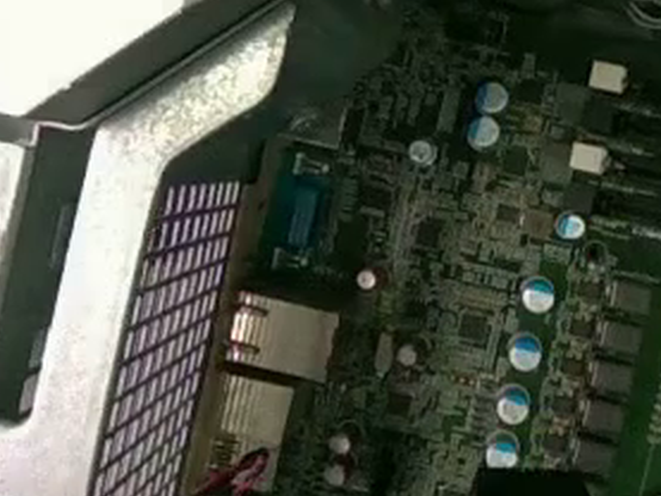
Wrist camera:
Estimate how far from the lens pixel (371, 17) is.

16.4 cm or so.

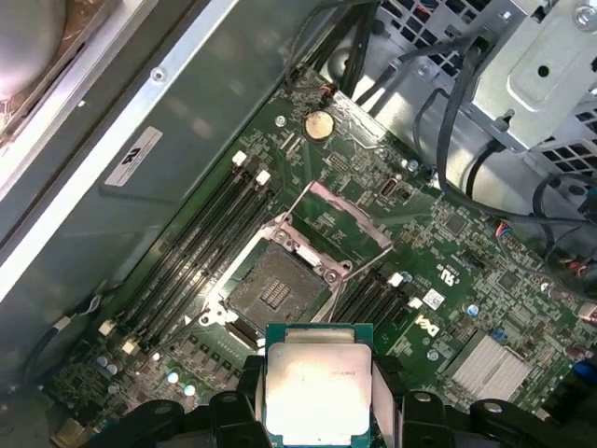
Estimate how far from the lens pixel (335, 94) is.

26.6 cm or so.

